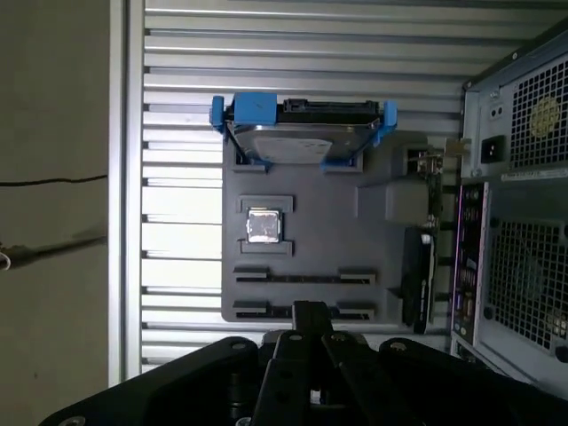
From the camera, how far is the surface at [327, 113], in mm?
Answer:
Roughly 220 mm.
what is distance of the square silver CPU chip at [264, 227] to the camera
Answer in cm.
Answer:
35.8 cm.
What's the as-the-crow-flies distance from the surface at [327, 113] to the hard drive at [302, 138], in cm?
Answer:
Roughly 3.0 cm.
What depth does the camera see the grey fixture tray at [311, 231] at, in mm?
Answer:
It's roughly 369 mm from the lens.
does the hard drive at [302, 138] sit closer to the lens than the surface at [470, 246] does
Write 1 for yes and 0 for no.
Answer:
1
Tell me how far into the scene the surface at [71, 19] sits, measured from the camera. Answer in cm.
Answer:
113.4 cm or so.
